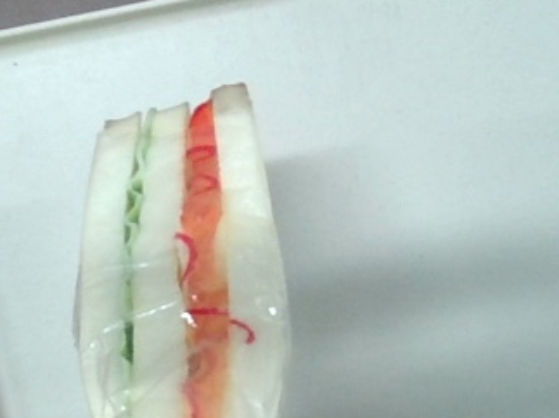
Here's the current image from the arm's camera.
Please tell me the depth of the spot at pixel [6, 44] as seen from the camera. Answer in mm. Leave out the unit. Answer: 314
The spot at pixel [4, 275] is less than 100 mm from camera, true? Return a boolean. Answer: False
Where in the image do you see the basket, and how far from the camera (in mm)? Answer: No basket in view.
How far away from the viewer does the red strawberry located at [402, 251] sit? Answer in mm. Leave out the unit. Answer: No red strawberry visible.
Guess how far the sandwich located at [186, 332] is from the lens. Answer in mm. Leave out the unit. Answer: 146
